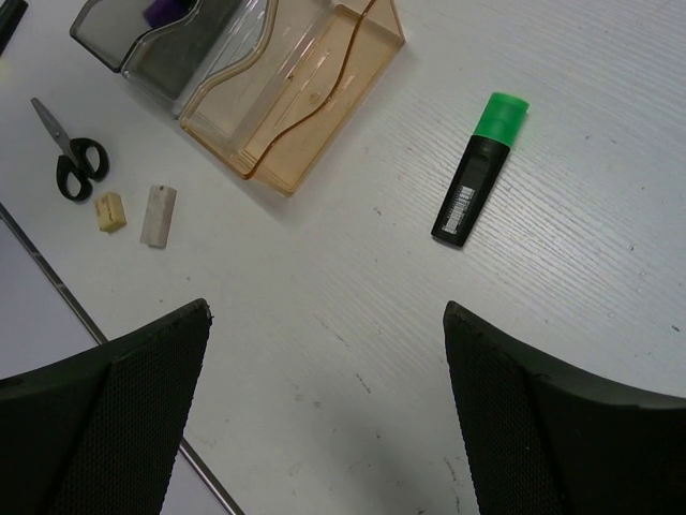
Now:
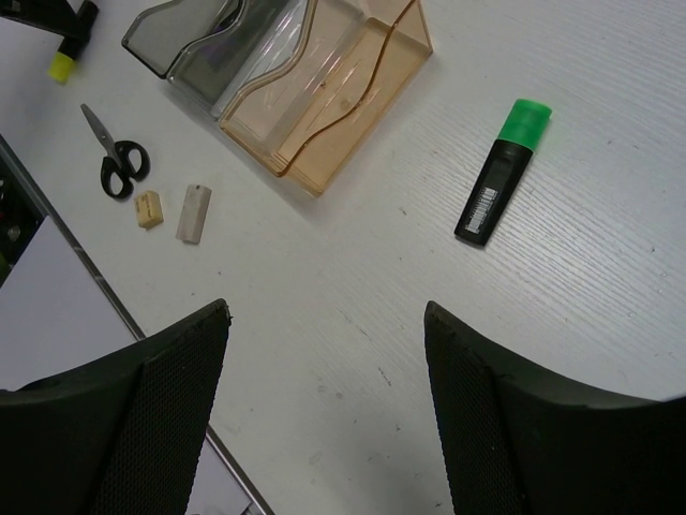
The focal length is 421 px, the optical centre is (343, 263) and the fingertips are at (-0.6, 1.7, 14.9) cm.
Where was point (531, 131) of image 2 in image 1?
[508, 126]
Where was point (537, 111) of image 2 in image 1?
[514, 105]
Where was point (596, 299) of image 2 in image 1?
[576, 300]
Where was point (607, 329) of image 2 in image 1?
[587, 331]
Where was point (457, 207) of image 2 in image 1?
[433, 206]
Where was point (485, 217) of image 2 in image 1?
[462, 217]
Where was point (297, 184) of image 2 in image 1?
[266, 185]
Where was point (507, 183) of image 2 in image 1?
[484, 181]
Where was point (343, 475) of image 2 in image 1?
[324, 486]
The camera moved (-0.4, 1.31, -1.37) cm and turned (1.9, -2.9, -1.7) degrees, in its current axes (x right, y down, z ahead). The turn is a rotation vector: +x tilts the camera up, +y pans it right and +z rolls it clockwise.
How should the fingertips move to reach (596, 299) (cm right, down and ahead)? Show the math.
Same point in image 1: (576, 300)
Lens distortion: small
Corrected for the turn = (576, 300) rotated by (-1.9, 2.9, 1.7) degrees = (604, 323)
Shift in y = 323 - 299 = 24 px
Pixels from centre = 323 - 263 = 60 px
Depth = (focal length * move down - pixels from centre * move ahead) / shift = (421 * 1.31 - 60 * (-1.37)) / 24 = (551.51 - (-82.2)) / 24 = 633.71 / 24 = 26.4 cm
Right of the camera ~ 16.1 cm
Down from the camera ~ 2.3 cm
Offset = (right, down, depth) - fingertips = (16.1, 2.3, 26.4) - (-0.6, 1.7, 14.9) = (16.7, 0.6, 11.5) cm
Between the fingers? no
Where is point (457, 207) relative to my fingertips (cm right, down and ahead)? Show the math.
Same point in image 1: (433, 206)
Lens distortion: small
Corrected for the turn = (433, 206) rotated by (-1.9, 2.9, 1.7) degrees = (457, 223)
Shift in y = 223 - 207 = 16 px
Pixels from centre = 223 - 263 = -40 px
Depth = (focal length * move down - pixels from centre * move ahead) / shift = (421 * 1.31 - (-40) * (-1.37)) / 16 = (551.51 - 54.8) / 16 = 496.71 / 16 = 31.0 cm
Right of the camera = (x - centre x) * depth / focal length = (457 - 343) * 31.0 / 421 = 8.4 cm
Down from the camera = (y - centre y) * depth / focal length = (207 - 263) * 31.0 / 421 = -4.1 cm
Offset = (right, down, depth) - fingertips = (8.4, -4.1, 31.0) - (-0.6, 1.7, 14.9) = (9.0, -5.8, 16.1) cm
Between the fingers? no
